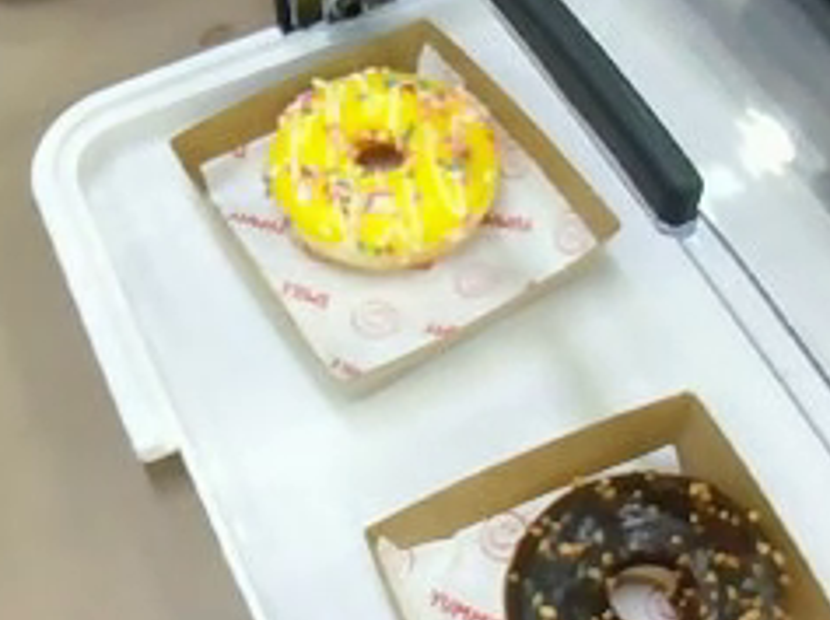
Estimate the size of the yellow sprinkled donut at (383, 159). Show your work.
Physical size ≈ 9.3 cm
Opposite edges: (267, 169), (499, 169)
Size in pixels = 499 − 267 = 232 px
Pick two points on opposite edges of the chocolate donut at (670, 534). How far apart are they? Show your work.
Physical size ≈ 9.1 cm
Opposite edges: (506, 604), (782, 604)
Size in pixels = 782 − 506 = 276 px
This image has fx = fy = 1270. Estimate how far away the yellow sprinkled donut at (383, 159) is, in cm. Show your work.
Depth = focal length × physical size / size in pixels = 1270 × 9.3 / 232 = 50.9 cm
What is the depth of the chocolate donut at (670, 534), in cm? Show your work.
Depth = focal length × physical size / size in pixels = 1270 × 9.1 / 276 = 41.9 cm
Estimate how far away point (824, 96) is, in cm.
33.0
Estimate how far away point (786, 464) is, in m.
0.453
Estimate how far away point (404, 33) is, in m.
0.546
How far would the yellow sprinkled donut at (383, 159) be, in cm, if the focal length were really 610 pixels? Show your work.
Depth = focal length × physical size / size in pixels = 610 × 9.3 / 232 = 24.5 cm
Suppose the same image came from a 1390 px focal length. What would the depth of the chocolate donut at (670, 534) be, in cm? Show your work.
Depth = focal length × physical size / size in pixels = 1390 × 9.1 / 276 = 45.8 cm
